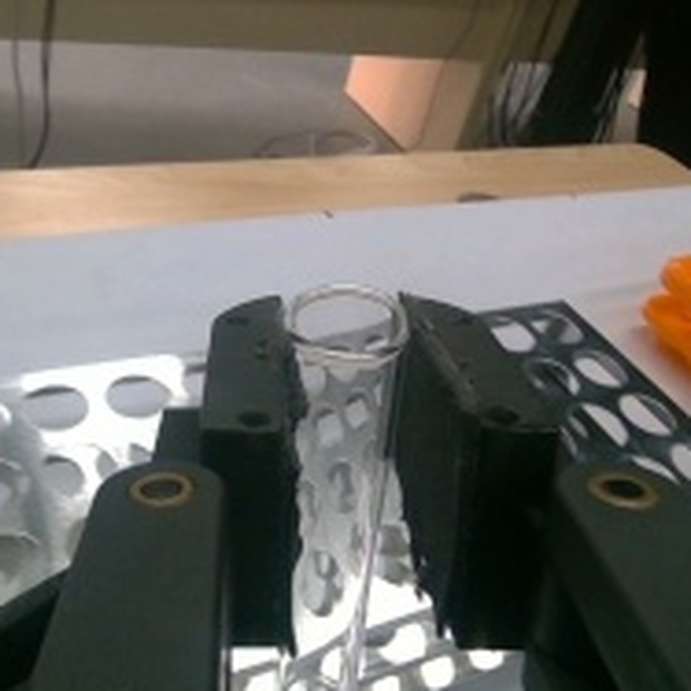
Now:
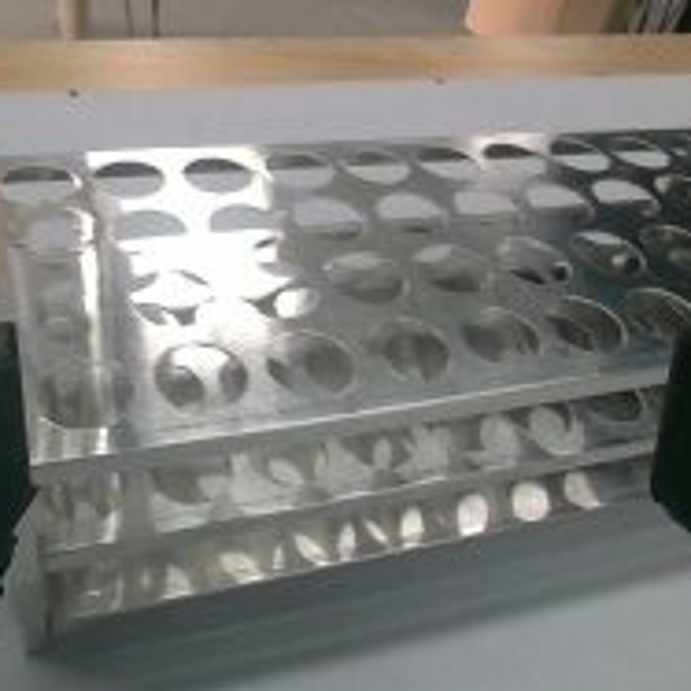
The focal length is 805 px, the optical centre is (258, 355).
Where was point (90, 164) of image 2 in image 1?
[16, 391]
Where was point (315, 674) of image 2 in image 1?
out of view
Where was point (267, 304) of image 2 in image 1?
hidden
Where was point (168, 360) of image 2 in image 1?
hidden
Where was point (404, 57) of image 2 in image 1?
[295, 181]
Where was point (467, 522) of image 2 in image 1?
out of view
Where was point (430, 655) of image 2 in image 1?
out of view
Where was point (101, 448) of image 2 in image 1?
out of view
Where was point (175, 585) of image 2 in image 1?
out of view
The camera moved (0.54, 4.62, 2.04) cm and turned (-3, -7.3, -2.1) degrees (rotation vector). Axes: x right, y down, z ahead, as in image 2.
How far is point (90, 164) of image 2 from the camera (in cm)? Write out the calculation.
Same point in image 1: (16, 391)
Lens distortion: small
Without the rotation = (16, 391) rotated by (3, 7.3, 2.1) degrees = (124, 342)
Shift in y = 342 − 164 = 178 px
Pixels from centre = 342 − 355 = -13 px
Depth = (focal length × move down − pixels from centre × move ahead) ÷ shift = (805 × 4.62 − (-13) × 2.04) ÷ 178 = (3719.1 − (-26.52)) ÷ 178 = 3745.62 ÷ 178 = 21.0 cm
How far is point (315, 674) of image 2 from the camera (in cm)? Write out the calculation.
Same point in image 1: out of view, so can't triangulate
Depth by eye ≈ 19.6 cm
